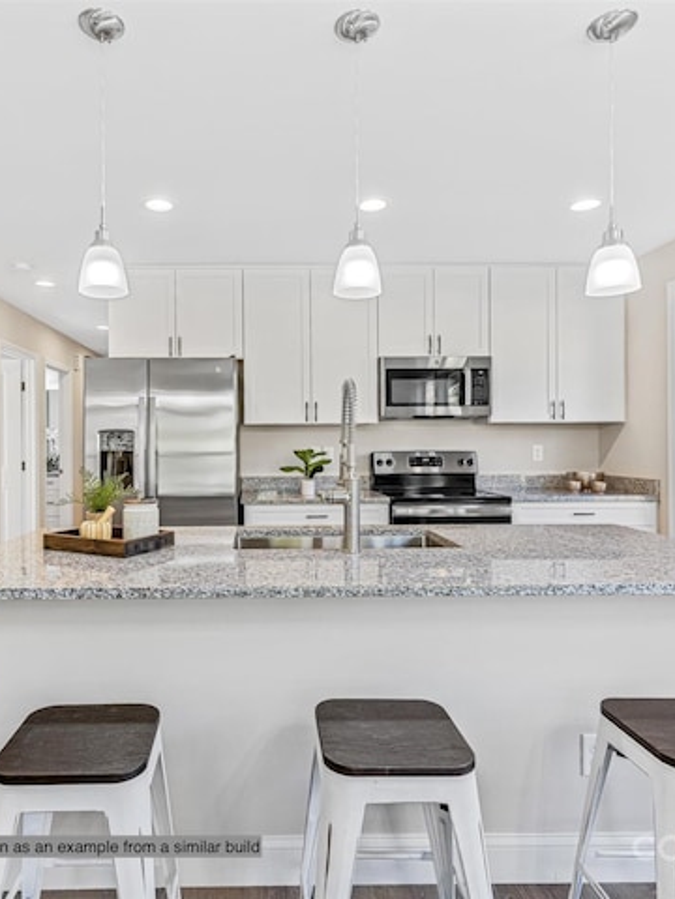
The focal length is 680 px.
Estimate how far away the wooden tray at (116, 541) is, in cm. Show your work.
Edge pixels: (42, 542), (174, 544)
True size ≈ 38.0 cm
Apparent size = √((174 − 42)² + (544 − 542)²) = 132 px
Depth = focal length × true size ÷ apparent size = 680 × 38.0 ÷ 132 = 195.8 cm
